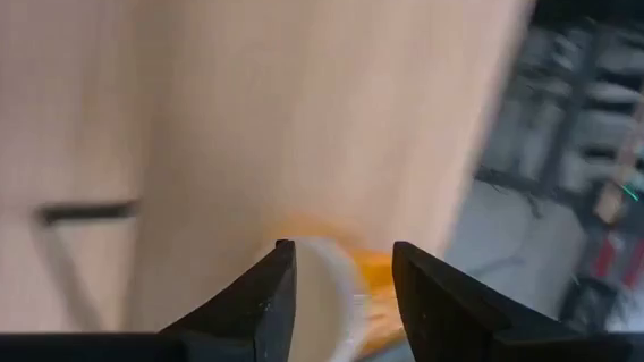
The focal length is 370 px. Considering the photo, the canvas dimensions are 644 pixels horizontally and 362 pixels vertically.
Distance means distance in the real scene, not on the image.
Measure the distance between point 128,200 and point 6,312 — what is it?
3.69 inches

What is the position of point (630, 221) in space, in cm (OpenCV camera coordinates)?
(173.0, 22.9, 206.7)

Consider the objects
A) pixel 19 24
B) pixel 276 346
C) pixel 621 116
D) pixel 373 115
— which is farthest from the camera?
pixel 621 116

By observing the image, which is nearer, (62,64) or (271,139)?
(271,139)

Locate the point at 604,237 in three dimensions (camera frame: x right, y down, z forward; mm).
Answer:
(2412, 484, 3142)

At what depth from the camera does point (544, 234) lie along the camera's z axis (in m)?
3.548

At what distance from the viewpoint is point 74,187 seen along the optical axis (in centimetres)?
21.8

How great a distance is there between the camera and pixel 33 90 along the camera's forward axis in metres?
0.191

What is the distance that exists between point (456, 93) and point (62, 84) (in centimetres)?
21.3

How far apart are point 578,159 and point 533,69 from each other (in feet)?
1.978

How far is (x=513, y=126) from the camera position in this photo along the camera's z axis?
8.091 feet

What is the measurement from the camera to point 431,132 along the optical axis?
0.617ft

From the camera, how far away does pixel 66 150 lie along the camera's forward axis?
0.210m

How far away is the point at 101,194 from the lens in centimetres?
23.1

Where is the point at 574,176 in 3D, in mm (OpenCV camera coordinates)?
(1527, -27, 2241)

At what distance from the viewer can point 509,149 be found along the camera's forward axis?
8.208 ft

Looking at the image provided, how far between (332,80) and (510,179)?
273.6 centimetres

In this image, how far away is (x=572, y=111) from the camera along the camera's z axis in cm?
207.4

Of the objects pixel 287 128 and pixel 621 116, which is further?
pixel 621 116

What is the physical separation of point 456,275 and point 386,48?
0.097 m

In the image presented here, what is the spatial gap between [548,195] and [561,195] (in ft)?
0.261

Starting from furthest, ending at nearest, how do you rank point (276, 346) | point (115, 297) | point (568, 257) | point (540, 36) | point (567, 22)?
point (568, 257) > point (540, 36) > point (567, 22) > point (115, 297) > point (276, 346)
